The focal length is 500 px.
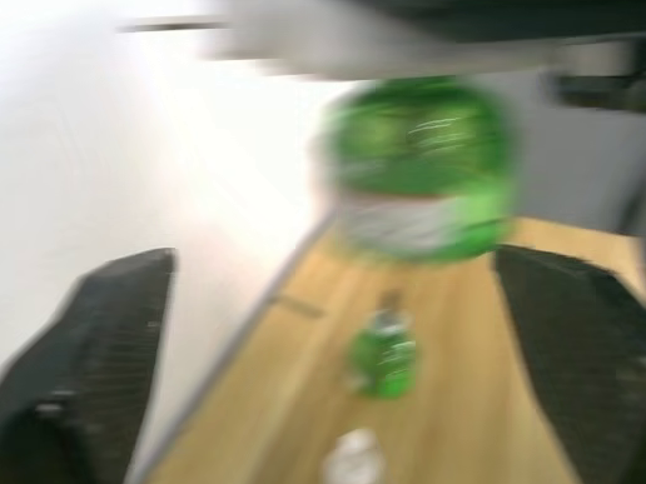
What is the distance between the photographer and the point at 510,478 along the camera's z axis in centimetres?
27.1

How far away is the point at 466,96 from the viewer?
0.099m

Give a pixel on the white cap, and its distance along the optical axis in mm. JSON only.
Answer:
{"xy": [352, 468], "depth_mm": 270}

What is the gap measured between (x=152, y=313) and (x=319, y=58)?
0.052 meters

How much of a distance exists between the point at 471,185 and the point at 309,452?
223 millimetres

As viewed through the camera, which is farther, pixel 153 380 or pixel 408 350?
pixel 408 350

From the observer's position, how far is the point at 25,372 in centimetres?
6.1

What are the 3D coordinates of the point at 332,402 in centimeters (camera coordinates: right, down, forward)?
(0.6, 9.9, 31.1)

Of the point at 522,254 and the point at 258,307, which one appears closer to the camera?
the point at 522,254

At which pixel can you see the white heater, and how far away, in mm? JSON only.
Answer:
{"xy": [396, 34], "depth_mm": 76}

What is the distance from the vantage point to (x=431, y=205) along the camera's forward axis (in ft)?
0.341

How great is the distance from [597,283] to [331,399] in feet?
0.838

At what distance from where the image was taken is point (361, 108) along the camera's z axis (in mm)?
99

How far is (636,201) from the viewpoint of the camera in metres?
0.846

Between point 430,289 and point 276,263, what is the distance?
12.8cm

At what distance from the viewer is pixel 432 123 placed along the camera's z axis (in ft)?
0.323

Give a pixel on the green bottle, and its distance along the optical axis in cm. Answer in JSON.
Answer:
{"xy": [421, 168], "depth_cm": 10.1}

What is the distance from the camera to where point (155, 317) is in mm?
86

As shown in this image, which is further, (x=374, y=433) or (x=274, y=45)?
(x=374, y=433)

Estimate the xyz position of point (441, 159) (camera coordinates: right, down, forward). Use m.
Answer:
(0.024, -0.017, 0.101)
